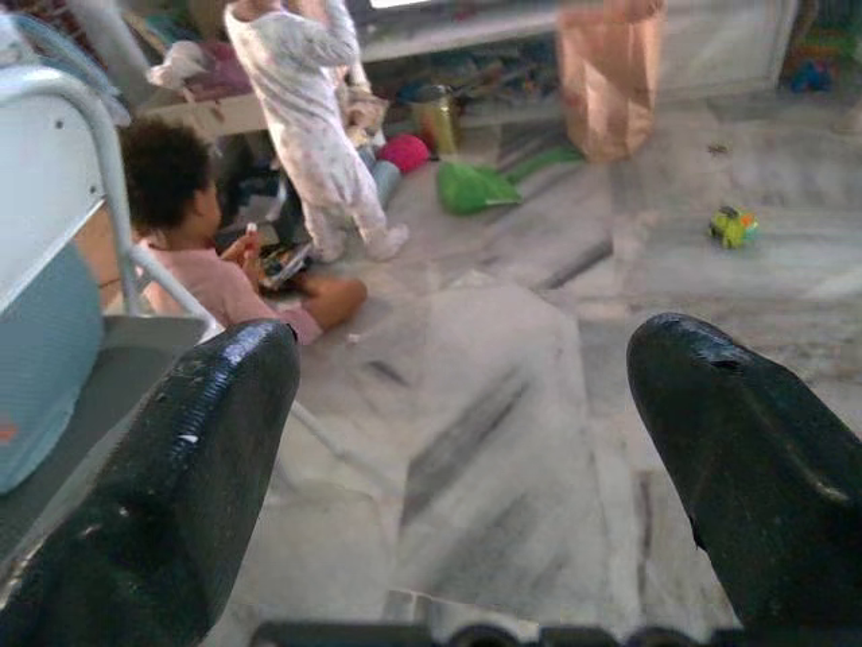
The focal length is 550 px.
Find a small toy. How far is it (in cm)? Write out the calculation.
Pixel: (734, 225)
Edges: (718, 210), (748, 240)
Size in the image = sqrt((748 - 718)^2 + (240 - 210)^2) = 42 px
Actual size: about 8.7 cm
Depth = focal length * actual size / size in the image = 550 * 8.7 / 42 = 113.9 cm
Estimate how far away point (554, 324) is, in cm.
112.7
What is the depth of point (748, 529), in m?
0.069
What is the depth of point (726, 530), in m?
0.073
